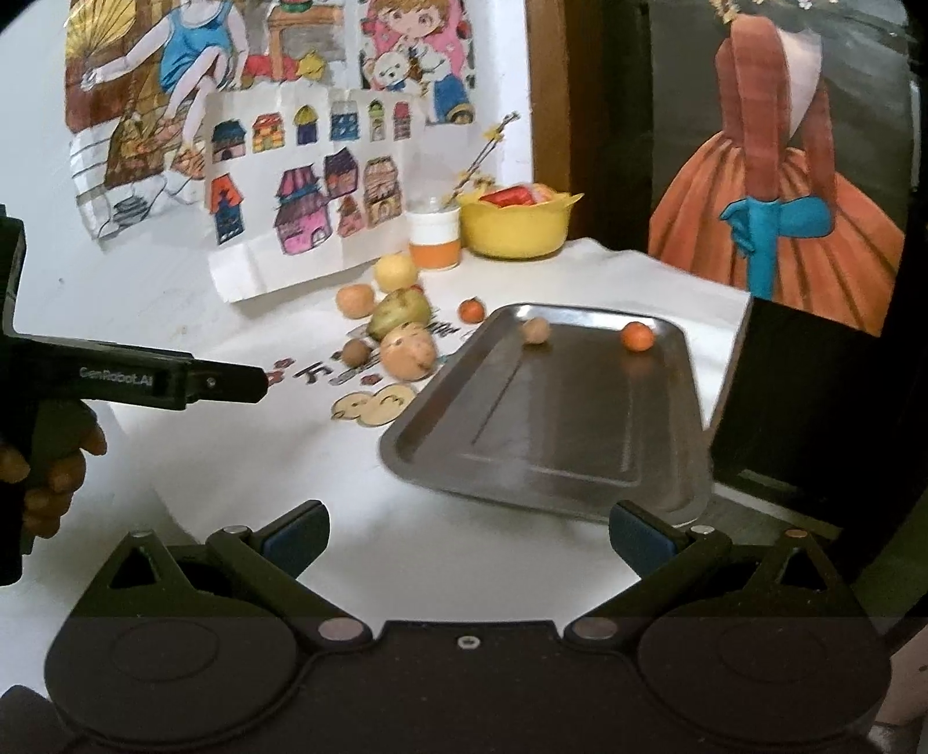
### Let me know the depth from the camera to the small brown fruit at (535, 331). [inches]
Close to 16.2 in.

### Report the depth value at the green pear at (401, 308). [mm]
Roughly 412 mm from the viewpoint.

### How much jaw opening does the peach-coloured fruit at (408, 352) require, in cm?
That'd be about 4.8 cm.

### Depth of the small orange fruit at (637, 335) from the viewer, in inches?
The small orange fruit at (637, 335) sits about 15.4 in away.

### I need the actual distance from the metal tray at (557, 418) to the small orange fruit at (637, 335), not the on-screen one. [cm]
Around 14.0 cm, point to point.

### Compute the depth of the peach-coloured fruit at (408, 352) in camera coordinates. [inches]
Somewhere near 13.9 in.

